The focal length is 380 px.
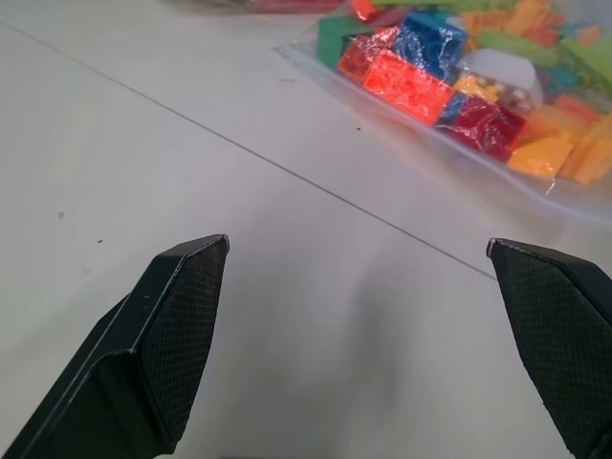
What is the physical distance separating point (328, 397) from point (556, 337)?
3.92 inches

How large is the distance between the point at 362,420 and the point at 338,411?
0.01 metres

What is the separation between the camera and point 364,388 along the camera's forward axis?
0.521ft

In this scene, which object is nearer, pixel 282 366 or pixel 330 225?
pixel 282 366

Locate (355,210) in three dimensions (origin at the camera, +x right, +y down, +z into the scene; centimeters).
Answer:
(3.4, -1.1, 23.6)

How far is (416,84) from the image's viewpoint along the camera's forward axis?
0.26 metres

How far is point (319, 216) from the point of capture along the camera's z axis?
226mm

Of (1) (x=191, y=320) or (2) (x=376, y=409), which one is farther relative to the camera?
(2) (x=376, y=409)

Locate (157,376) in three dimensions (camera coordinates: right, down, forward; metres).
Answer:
(-0.024, 0.025, 0.063)

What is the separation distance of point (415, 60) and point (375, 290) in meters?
0.17

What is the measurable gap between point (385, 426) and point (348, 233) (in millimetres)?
104

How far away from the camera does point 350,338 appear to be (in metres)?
0.17

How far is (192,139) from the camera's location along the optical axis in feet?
0.82

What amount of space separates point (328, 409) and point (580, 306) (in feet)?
0.35

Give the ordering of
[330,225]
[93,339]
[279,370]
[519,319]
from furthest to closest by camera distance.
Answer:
[330,225] → [279,370] → [519,319] → [93,339]

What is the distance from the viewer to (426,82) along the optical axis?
261 mm

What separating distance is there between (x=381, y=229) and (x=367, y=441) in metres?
0.12

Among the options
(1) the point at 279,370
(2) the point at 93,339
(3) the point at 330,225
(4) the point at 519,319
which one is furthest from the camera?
(3) the point at 330,225

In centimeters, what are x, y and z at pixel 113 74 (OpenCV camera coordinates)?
(-14.3, -11.8, 28.4)

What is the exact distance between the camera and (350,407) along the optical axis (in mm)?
152

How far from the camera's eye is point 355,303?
18.6cm

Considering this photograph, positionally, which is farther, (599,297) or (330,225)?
(330,225)

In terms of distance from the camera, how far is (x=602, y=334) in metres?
0.06
